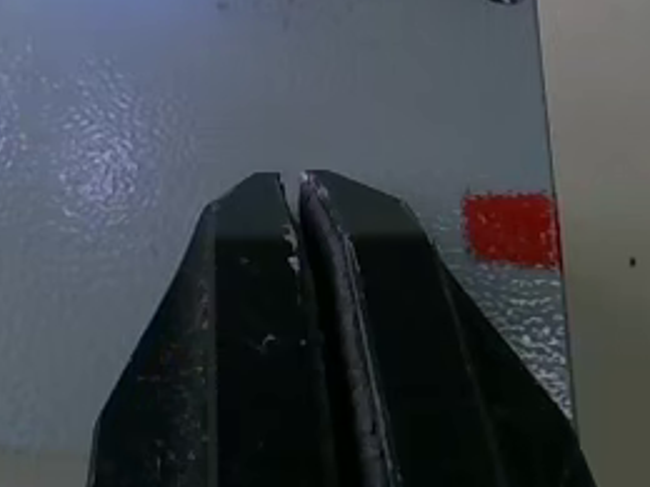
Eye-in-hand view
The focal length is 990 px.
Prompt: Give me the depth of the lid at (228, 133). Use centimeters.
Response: Roughly 11.3 cm.

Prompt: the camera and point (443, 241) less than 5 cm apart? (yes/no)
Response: No

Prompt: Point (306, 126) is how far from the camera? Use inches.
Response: 4.6 in, roughly.

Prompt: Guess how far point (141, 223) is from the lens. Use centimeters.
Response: Somewhere near 10.4 cm.

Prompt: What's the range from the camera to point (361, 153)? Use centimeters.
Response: Depth: 11.5 cm.

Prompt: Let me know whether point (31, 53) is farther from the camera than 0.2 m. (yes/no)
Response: No

